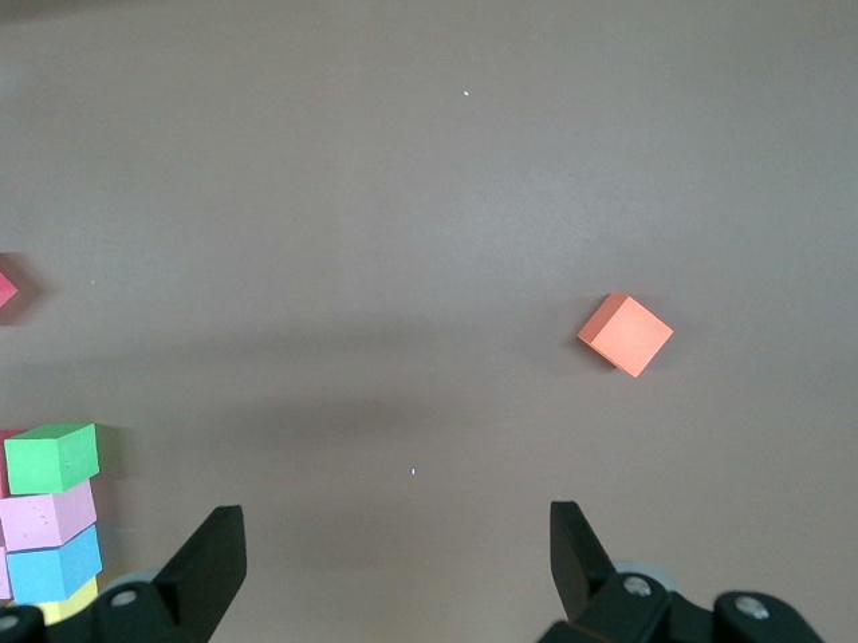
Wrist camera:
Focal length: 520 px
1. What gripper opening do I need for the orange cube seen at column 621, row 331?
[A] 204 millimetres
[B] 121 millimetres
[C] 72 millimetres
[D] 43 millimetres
[C]
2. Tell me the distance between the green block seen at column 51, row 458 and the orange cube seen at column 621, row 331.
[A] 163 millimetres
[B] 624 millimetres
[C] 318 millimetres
[B]
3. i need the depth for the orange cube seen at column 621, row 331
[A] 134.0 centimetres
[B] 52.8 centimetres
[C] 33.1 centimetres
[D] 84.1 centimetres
[B]
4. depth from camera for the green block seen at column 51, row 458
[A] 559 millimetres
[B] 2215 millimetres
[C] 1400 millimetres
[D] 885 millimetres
[A]
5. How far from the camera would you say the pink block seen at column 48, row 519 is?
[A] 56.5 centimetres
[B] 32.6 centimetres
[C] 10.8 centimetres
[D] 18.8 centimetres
[A]
